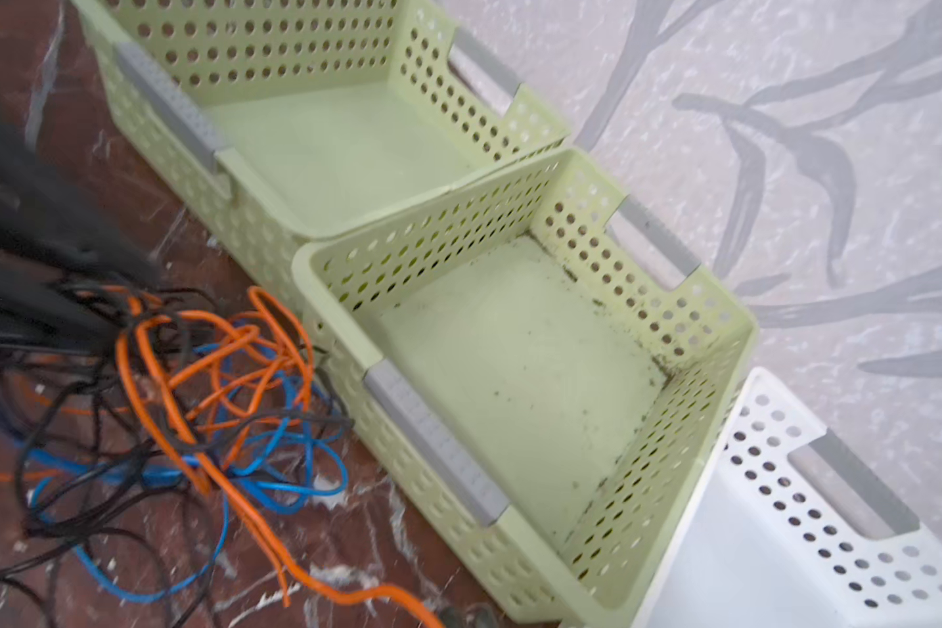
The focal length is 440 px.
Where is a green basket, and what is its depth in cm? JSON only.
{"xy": [535, 377], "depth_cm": 33.9}
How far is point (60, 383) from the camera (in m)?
0.21
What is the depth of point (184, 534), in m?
0.20
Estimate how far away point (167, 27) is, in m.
0.29
